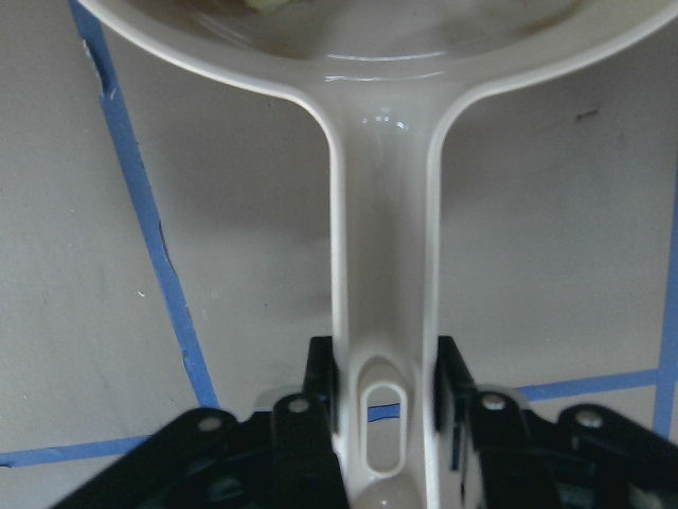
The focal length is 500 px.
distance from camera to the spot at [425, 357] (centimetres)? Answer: The spot at [425, 357] sits about 15.2 centimetres away.
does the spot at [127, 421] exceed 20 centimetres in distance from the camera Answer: Yes
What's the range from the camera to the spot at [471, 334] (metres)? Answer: 0.244 metres or so.
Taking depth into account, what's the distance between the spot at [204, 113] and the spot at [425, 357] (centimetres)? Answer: Best guess: 13.3 centimetres.
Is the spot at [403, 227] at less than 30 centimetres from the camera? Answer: Yes
